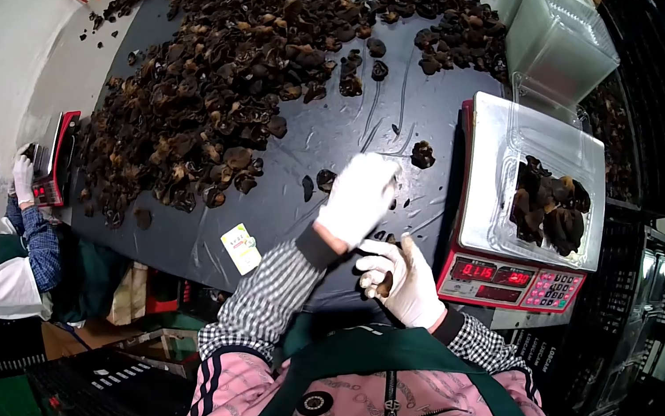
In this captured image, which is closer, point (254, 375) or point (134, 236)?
point (254, 375)

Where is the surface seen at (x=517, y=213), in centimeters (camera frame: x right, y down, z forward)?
(24.6, 1.2, 29.8)

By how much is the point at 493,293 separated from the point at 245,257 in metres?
0.425

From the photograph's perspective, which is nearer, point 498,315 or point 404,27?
point 498,315

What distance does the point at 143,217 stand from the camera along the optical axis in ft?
1.600

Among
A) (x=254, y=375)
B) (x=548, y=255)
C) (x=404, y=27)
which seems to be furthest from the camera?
(x=404, y=27)

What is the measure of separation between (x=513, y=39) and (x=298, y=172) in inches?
19.19

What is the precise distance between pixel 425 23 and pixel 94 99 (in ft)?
3.251

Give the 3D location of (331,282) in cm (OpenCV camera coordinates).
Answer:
(-0.1, 12.5, 44.4)

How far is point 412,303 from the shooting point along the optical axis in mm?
341

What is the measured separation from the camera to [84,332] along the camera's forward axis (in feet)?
2.866

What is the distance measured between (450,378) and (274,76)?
51.4 centimetres

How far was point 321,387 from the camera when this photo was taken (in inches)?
8.74

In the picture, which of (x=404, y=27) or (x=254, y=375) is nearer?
(x=254, y=375)

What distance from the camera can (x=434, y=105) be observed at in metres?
0.446

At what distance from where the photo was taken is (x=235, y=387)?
0.762 ft

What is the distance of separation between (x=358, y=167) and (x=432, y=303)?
0.210 metres

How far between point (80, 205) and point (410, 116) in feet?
2.923

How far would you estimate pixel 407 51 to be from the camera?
1.513 feet

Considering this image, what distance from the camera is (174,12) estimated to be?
552 millimetres

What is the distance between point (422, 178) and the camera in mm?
438

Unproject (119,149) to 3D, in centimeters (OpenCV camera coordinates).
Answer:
(-43.3, -11.4, 41.9)

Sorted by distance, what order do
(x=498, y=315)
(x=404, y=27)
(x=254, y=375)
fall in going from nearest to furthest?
(x=254, y=375)
(x=498, y=315)
(x=404, y=27)
